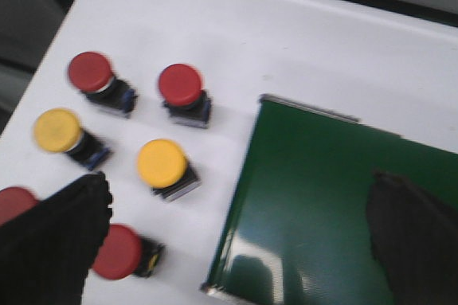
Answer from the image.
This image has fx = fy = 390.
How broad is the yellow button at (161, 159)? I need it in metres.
0.037 m

